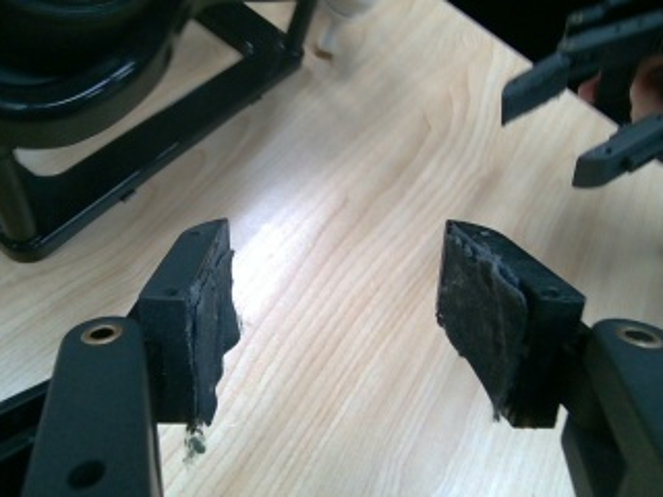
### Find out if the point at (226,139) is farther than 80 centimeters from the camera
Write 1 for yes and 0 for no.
0

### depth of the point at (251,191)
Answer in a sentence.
The point at (251,191) sits about 29.4 centimeters away.

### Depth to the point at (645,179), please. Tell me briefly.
Maybe 48.4 centimeters.

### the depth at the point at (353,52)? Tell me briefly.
Around 41.1 centimeters.

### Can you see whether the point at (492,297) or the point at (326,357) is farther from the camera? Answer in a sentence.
The farther one is the point at (326,357).

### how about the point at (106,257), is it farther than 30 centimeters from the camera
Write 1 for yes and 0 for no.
0

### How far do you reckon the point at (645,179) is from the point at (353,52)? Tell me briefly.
32.6 centimeters

